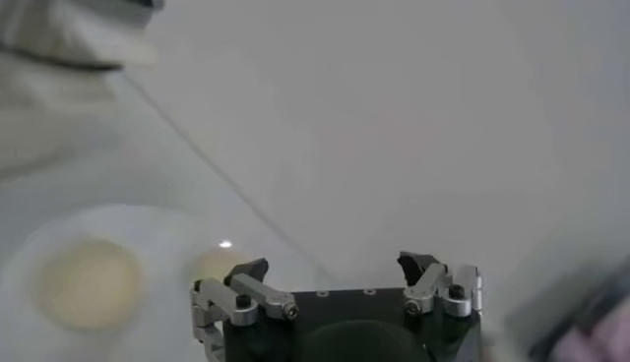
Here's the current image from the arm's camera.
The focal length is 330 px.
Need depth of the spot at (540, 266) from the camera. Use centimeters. 61.2 centimetres
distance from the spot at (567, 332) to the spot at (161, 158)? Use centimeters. 76.8 centimetres
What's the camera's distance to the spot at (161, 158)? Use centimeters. 55.2 centimetres
